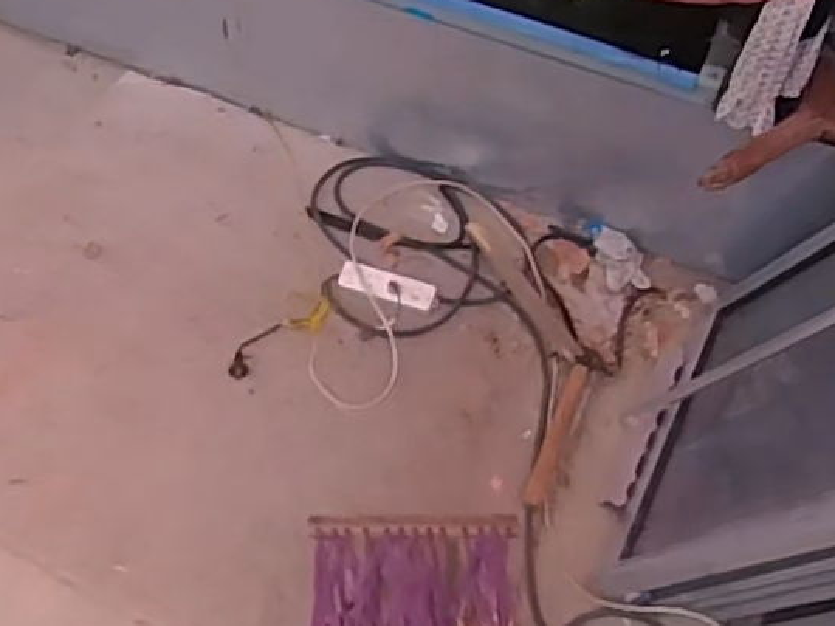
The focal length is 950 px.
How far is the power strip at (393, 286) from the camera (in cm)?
180.9
